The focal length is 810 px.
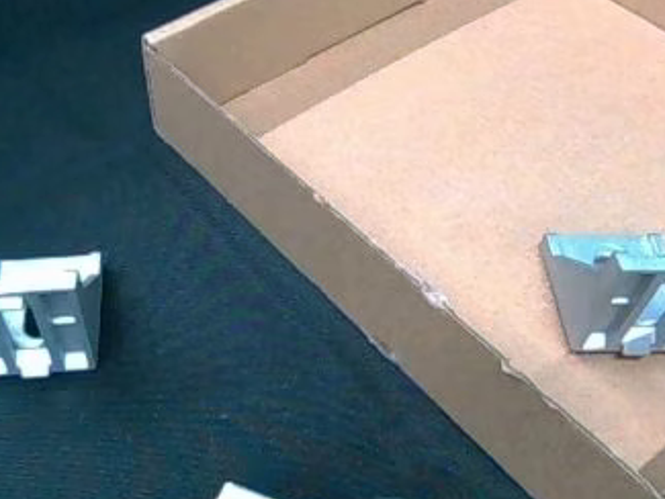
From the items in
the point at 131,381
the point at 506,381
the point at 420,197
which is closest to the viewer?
the point at 506,381

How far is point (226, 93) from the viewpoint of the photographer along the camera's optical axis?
0.953 ft

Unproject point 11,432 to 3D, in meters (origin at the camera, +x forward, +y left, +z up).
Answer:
(0.207, 0.086, -0.049)

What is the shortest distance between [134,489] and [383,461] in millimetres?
65

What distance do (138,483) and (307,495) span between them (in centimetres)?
4.4

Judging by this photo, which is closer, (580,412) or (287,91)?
(580,412)

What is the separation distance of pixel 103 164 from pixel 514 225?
0.455 ft

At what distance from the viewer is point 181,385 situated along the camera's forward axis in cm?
22.1

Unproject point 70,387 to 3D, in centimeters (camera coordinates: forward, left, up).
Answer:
(21.7, 7.3, -3.9)

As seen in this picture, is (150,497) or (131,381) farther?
(131,381)

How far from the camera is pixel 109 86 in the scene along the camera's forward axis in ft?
0.975

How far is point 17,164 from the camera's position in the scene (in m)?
0.269

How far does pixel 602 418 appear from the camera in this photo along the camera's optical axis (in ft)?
0.745

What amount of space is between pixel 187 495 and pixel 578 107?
7.93 inches

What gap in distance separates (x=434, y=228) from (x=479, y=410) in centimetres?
7.3

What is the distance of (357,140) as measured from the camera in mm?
287

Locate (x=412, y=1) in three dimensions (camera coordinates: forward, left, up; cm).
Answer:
(33.7, -3.2, 10.2)

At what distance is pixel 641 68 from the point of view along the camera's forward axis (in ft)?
1.070

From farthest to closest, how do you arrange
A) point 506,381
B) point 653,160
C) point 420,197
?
point 653,160 → point 420,197 → point 506,381

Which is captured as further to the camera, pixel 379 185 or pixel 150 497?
pixel 379 185

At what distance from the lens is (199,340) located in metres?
0.231

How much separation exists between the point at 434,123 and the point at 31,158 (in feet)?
0.471

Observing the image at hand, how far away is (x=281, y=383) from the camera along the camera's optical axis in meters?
0.225
